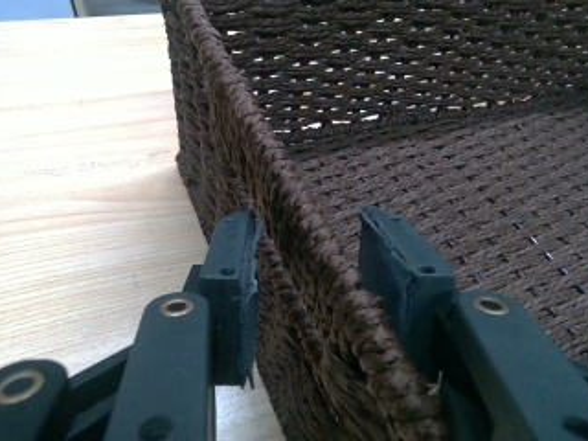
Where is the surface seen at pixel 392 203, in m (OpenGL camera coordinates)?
(0.059, 0.011, -0.244)

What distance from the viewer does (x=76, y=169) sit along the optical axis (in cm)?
24.4

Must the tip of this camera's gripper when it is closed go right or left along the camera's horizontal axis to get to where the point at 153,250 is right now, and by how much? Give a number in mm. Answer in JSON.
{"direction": "left", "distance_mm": 80}

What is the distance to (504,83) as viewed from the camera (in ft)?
1.036

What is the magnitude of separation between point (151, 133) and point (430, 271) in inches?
9.76

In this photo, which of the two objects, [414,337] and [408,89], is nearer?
[414,337]

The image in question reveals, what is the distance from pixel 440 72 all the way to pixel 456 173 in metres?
0.073

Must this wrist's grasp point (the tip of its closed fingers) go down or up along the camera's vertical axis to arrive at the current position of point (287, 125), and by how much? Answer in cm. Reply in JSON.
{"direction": "up", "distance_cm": 6.7}

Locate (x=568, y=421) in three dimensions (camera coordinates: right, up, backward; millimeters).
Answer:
(32, -24, -49)

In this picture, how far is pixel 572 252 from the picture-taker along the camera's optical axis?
236 millimetres

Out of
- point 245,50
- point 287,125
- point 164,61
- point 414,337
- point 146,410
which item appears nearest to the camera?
point 146,410

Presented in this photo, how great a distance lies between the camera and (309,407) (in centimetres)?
10.4

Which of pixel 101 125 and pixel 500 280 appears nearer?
pixel 500 280

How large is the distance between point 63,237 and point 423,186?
8.53 inches

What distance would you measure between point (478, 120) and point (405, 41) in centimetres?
9.6

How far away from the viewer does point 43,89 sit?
11.40 inches

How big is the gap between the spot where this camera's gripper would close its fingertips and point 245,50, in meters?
0.139

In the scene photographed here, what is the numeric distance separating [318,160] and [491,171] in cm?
11.8

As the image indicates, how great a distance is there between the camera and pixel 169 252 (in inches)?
8.53

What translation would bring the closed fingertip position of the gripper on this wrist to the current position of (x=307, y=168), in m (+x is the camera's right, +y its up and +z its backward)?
(0.006, 0.039, -0.140)

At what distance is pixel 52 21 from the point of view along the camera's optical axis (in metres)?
0.353

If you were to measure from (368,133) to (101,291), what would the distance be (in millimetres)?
198

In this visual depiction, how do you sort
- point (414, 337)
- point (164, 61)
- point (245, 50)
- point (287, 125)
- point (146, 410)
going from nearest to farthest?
1. point (146, 410)
2. point (414, 337)
3. point (245, 50)
4. point (287, 125)
5. point (164, 61)

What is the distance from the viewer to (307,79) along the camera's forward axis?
241 millimetres

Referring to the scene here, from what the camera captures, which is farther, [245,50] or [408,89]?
[408,89]

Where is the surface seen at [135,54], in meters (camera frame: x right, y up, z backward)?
(-0.139, 0.146, -0.337)

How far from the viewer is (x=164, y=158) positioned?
10.32 inches
